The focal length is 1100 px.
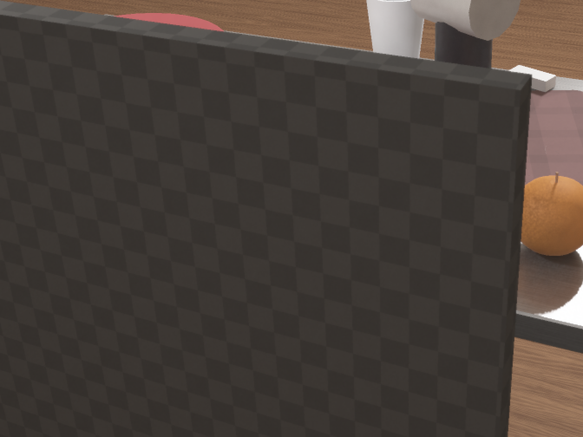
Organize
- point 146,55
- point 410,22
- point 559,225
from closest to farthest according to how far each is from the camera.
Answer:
1. point 146,55
2. point 559,225
3. point 410,22

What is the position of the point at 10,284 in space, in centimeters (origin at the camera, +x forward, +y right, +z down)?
(78.0, -20.0, 4.7)

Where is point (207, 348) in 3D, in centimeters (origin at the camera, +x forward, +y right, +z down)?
(71.9, -5.5, 8.6)

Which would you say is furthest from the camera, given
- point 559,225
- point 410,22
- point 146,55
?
point 410,22

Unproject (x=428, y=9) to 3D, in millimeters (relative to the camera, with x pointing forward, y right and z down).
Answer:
(1243, 155, -236)

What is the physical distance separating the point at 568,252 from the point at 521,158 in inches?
19.12

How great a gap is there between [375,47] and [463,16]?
0.707 ft

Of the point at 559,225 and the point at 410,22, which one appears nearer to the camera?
the point at 559,225

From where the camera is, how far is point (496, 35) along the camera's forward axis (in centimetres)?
123.4

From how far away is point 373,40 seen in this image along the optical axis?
1.398 metres

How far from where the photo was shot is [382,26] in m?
1.370

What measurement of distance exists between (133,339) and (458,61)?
0.643 meters

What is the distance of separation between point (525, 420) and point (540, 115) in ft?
2.282

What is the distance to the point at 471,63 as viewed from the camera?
1.254 metres

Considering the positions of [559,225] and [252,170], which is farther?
[559,225]

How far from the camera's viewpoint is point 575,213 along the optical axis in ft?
3.260

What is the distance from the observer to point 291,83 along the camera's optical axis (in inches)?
23.05

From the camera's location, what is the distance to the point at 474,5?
3.911 ft

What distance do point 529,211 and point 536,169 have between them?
0.618 feet

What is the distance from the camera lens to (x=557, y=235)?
0.997 m

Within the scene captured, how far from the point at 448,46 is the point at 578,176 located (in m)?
0.215

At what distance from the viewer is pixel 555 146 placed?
1.222 meters
